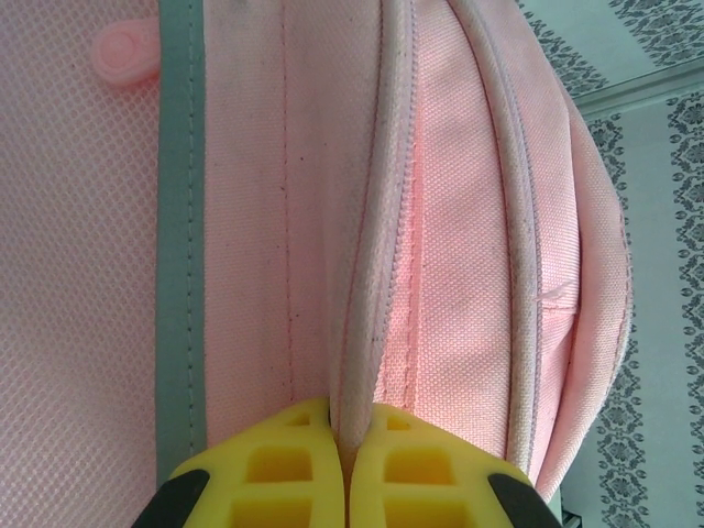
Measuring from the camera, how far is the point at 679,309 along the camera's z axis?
0.661 metres

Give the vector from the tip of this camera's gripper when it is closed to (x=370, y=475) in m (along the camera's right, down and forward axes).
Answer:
(0.003, -0.004, -0.031)

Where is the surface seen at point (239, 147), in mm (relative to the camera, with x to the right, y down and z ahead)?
(-24, -27, 98)

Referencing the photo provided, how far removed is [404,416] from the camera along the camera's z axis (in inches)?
3.30

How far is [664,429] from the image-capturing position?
67.3 centimetres

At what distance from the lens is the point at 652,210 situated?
2.258ft

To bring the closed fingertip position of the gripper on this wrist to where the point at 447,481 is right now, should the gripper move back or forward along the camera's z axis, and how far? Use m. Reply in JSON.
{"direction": "back", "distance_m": 0.027}

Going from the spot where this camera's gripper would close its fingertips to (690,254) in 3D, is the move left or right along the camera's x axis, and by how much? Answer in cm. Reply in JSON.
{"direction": "right", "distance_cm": 52.6}

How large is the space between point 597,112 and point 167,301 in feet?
2.781

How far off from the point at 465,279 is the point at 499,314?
0.012 m

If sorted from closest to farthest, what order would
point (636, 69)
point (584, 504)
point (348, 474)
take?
point (348, 474), point (636, 69), point (584, 504)

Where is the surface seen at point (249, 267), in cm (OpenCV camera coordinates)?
(-2.1, 0.0, 9.6)

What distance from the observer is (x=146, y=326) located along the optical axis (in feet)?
0.319

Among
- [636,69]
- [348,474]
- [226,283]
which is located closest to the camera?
[348,474]

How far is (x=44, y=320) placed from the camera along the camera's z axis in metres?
0.097

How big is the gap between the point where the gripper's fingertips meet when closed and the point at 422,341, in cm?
2.5

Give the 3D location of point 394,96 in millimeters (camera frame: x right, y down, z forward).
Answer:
(9, -31, 79)

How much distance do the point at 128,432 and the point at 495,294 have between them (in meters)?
0.090

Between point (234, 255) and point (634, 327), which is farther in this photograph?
point (634, 327)

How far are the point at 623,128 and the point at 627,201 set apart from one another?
0.411ft

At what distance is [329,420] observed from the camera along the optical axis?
81 millimetres

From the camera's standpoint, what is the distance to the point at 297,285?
0.092 metres

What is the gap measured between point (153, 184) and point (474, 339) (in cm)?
8.3

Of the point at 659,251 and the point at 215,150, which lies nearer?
the point at 215,150

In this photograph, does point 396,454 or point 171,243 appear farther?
point 171,243

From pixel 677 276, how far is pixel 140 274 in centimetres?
79.8

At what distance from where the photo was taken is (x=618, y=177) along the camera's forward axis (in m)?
0.724
